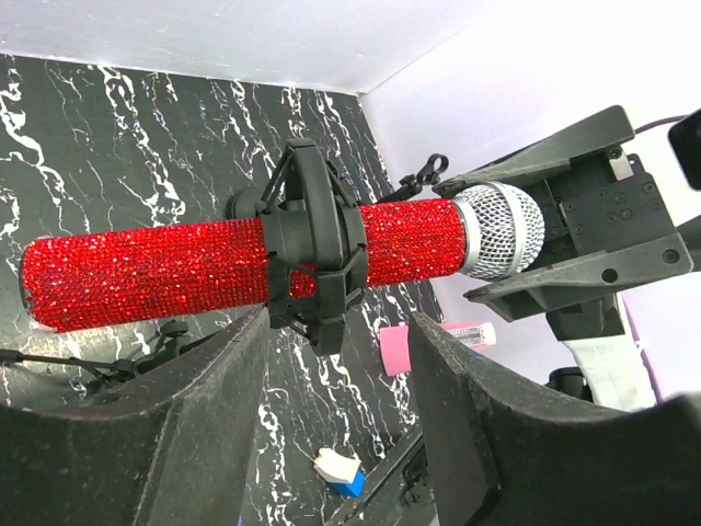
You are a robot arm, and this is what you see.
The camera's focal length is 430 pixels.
**If a robot mixed up left and right and fetched what it thought was the left one of the microphone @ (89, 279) and the black shock-mount clip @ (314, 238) in this image, which would it bring, the black shock-mount clip or the microphone? Format: JSON**
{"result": "the black shock-mount clip"}

**Scanning the photo from its left edge to its right, does the centre come after or before the microphone? Format: JSON**
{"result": "after"}

